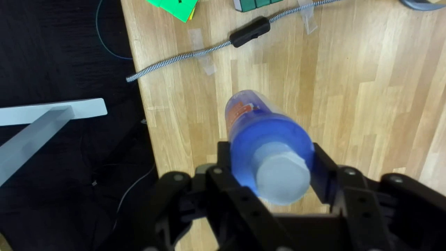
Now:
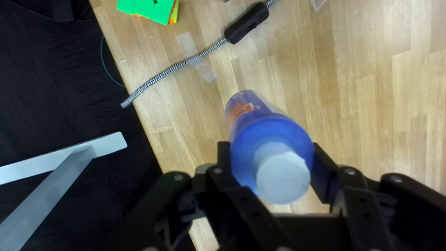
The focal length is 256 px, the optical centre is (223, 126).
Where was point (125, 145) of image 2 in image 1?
[105, 112]
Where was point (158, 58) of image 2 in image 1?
[168, 45]
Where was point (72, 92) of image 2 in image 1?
[60, 50]
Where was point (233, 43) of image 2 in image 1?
[236, 46]
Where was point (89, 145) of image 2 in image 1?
[69, 105]
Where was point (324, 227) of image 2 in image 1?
on the gripper
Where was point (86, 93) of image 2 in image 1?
[74, 53]
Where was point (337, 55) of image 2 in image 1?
[317, 74]
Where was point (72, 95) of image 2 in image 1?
[59, 53]
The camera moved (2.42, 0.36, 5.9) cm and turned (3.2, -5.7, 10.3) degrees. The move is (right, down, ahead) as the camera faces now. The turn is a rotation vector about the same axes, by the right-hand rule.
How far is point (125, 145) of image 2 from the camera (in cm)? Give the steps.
Same point in image 1: (105, 112)
Lens distortion: small
Without the rotation = (105, 112) rotated by (-3.2, 5.7, -10.3) degrees = (135, 145)
Disparity in x = 135 - 125 = 10 px
Pixels from centre = 135 - 223 = -88 px
Depth = (focal length * move right - pixels from centre * move ahead) / disparity = (256 * 2.42 - (-88) * 5.9) / 10 = (619.52 - (-519.2)) / 10 = 1138.72 / 10 = 113.9 cm
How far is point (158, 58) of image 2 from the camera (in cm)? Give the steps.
Same point in image 1: (168, 45)
Lens distortion: small
Without the rotation = (168, 45) rotated by (-3.2, 5.7, -10.3) degrees = (183, 70)
Disparity in x = 183 - 158 = 25 px
Pixels from centre = 183 - 223 = -40 px
Depth = (focal length * move right - pixels from centre * move ahead) / disparity = (256 * 2.42 - (-40) * 5.9) / 25 = (619.52 - (-236)) / 25 = 855.52 / 25 = 34.2 cm
